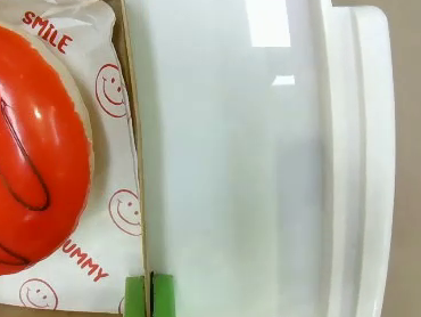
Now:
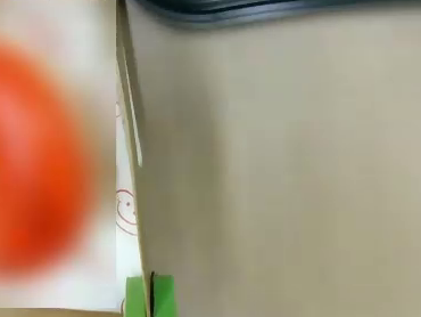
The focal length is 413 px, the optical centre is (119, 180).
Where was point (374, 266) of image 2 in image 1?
out of view
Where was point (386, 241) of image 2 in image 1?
out of view
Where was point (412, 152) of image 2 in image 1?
out of view
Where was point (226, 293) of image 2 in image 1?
out of view
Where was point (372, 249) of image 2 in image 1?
out of view
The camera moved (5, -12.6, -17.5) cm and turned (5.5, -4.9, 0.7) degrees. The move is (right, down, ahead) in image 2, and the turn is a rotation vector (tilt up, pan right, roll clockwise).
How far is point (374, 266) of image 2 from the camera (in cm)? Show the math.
In image 1: out of view, so can't triangulate
Depth: about 23.5 cm
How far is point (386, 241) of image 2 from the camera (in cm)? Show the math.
In image 1: out of view, so can't triangulate
Depth: about 23.0 cm
